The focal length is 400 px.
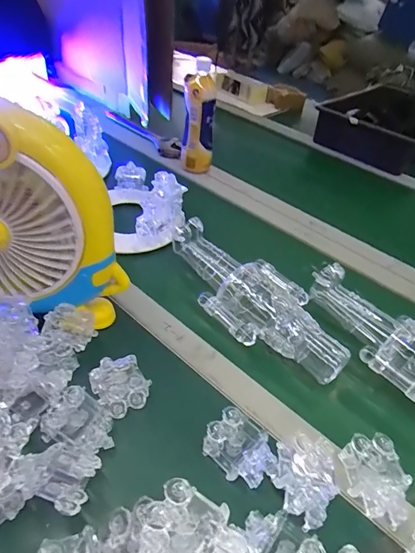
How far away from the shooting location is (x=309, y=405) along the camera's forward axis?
52.9cm

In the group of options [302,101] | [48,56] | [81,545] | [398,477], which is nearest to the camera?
[81,545]

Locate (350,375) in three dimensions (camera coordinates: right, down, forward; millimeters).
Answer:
(183, 126, 508)

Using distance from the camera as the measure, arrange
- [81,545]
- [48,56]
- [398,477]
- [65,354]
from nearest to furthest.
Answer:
[81,545], [398,477], [65,354], [48,56]

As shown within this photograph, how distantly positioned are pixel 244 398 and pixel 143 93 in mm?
665

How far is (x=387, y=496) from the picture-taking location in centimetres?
37.4

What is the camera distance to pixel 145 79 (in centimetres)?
82.2

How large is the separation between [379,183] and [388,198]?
0.175 feet

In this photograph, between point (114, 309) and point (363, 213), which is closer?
point (114, 309)

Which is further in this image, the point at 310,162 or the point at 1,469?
the point at 310,162

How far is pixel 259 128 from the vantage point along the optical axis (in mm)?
1056

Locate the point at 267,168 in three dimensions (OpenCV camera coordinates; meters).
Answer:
(0.168, -0.303, 1.113)

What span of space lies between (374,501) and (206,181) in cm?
65.6

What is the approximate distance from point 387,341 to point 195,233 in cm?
30.1

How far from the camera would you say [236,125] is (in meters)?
1.05

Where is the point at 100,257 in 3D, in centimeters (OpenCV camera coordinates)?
(-12.4, -2.2, 46.1)

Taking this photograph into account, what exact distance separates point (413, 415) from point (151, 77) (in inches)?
30.35

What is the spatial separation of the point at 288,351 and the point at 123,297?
23.1cm

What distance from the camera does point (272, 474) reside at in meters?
0.40

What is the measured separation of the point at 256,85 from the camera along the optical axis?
1.17m

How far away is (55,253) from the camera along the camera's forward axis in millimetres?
442

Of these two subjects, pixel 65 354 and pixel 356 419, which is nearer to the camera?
pixel 65 354

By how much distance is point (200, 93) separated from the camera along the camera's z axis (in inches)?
28.86
